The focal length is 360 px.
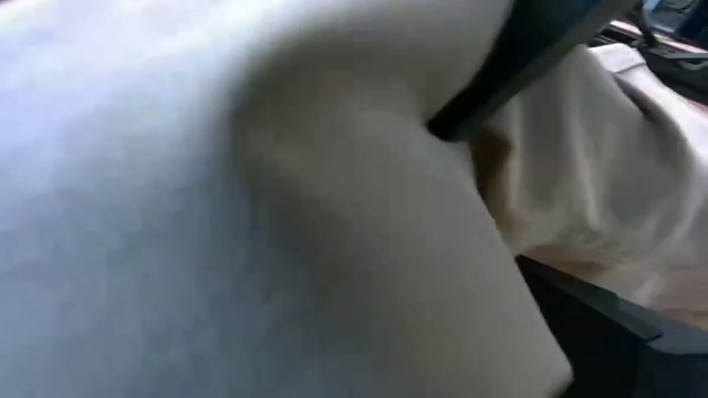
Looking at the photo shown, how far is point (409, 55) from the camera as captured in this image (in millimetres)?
47

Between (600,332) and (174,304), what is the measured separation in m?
0.071

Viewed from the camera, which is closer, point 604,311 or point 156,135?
point 156,135

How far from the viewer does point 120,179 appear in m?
0.043

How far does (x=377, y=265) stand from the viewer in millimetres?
47

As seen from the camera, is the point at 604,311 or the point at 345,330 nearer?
the point at 345,330

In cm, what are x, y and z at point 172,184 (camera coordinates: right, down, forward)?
(-2.2, -0.2, 4.3)

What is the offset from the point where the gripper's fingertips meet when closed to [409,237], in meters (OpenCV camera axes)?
(-0.003, -0.014, -0.061)

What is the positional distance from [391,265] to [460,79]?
0.029 meters

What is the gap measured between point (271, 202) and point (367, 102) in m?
0.019

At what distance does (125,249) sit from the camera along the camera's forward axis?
0.139 feet

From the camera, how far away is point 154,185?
4.3cm

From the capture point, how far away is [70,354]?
37mm

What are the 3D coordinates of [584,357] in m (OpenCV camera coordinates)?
(0.044, 0.030, 0.068)

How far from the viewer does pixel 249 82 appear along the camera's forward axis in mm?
41

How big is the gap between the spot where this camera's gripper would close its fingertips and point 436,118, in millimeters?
62

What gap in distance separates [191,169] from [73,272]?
0.018 m

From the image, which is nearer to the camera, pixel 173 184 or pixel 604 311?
pixel 173 184

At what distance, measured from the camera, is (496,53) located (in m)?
0.050

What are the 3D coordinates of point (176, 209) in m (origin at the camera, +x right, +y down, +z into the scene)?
(-0.022, 0.001, 0.043)

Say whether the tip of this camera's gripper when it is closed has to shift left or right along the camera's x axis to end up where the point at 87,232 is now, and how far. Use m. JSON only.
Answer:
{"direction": "left", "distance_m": 0.042}

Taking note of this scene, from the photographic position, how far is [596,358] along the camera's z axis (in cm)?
6.6

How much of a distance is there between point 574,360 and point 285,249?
2.51 inches
